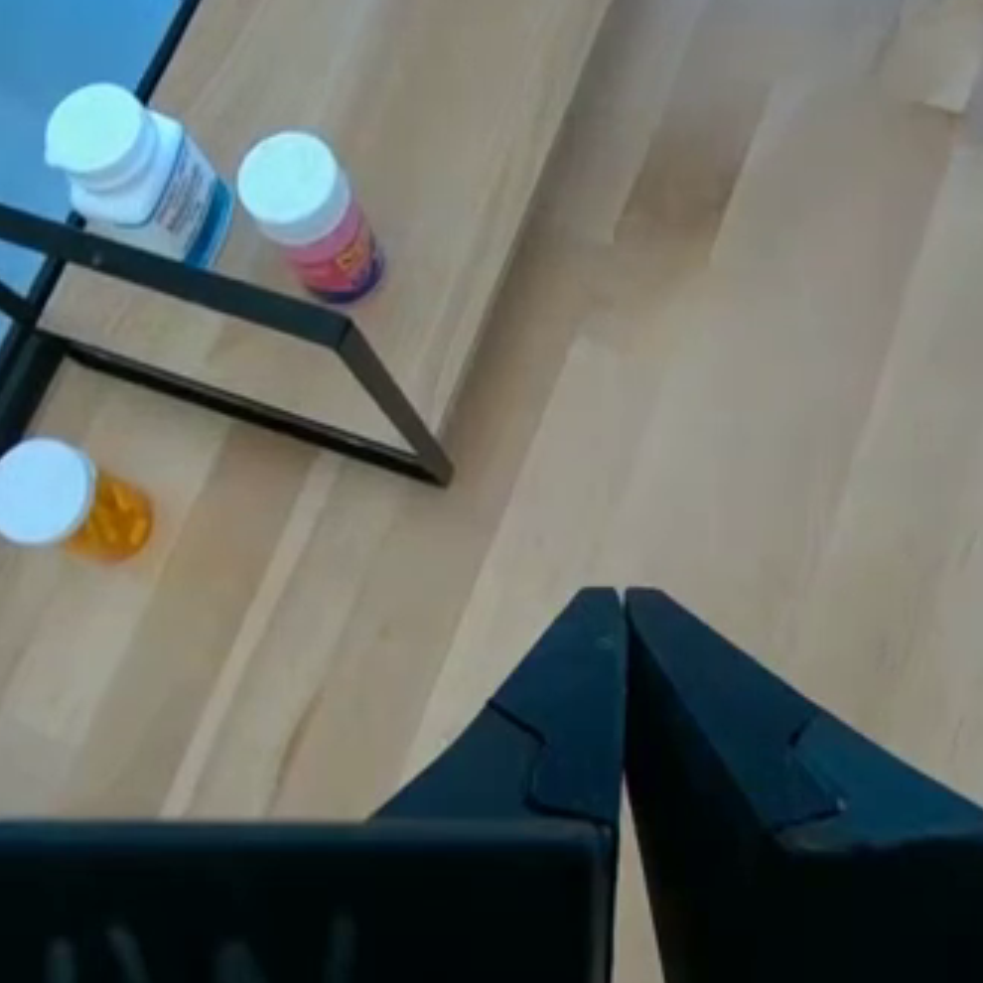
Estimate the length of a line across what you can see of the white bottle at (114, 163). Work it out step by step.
Real size ≈ 8.2 cm
Opposite edges: (47, 121), (224, 232)
Apparent size = sqrt((224 - 47)^2 + (232 - 121)^2) = 209 px
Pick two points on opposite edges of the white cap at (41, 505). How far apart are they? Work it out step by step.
Real size ≈ 4.5 cm
Opposite edges: (41, 439), (41, 543)
Apparent size = 543 - 439 = 104 px
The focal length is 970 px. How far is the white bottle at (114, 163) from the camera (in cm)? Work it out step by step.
Depth = focal length * real size / apparent size = 970 * 8.2 / 209 = 38.1 cm
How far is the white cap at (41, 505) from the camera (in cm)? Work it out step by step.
Depth = focal length * real size / apparent size = 970 * 4.5 / 104 = 42.0 cm
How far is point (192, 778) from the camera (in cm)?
42.6
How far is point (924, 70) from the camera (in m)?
0.487
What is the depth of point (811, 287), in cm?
46.2
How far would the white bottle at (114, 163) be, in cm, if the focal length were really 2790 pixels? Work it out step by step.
Depth = focal length * real size / apparent size = 2790 * 8.2 / 209 = 109.5 cm
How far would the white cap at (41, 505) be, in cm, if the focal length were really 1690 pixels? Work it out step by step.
Depth = focal length * real size / apparent size = 1690 * 4.5 / 104 = 73.1 cm
